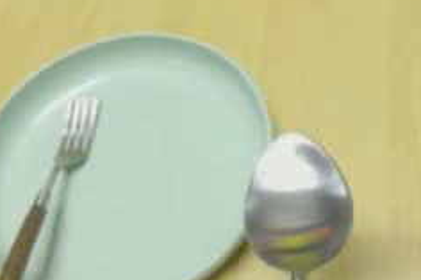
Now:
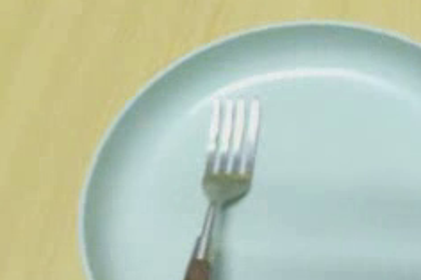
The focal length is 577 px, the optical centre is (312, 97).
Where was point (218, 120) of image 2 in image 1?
[70, 112]
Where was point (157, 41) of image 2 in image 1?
[40, 57]
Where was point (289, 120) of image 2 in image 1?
[118, 110]
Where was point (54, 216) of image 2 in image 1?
out of view
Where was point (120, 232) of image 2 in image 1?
out of view
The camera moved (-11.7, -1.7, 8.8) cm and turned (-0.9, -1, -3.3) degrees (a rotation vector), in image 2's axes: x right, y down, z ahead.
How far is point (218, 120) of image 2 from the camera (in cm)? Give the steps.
Same point in image 1: (70, 112)
Lens distortion: too large to triangulate
Estimated depth ≈ 29.9 cm
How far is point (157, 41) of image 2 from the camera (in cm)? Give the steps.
Same point in image 1: (40, 57)
Lens distortion: too large to triangulate
Estimated depth ≈ 35.2 cm
